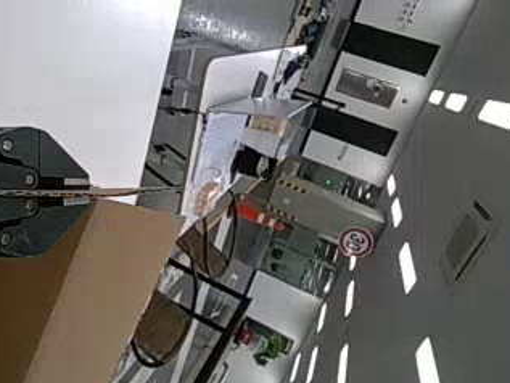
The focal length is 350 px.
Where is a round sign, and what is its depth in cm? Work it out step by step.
Pixel: (357, 243)
Edges: (340, 242), (374, 242)
Span in the image = 374 - 340 = 34 px
Physical span ≈ 44.5 cm
Distance from the camera = focal length · physical span / span in the image = 350 · 44.5 / 34 = 458.1 cm
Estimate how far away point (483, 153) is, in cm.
433.8
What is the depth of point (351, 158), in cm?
1022.6
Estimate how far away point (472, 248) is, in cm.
354.4
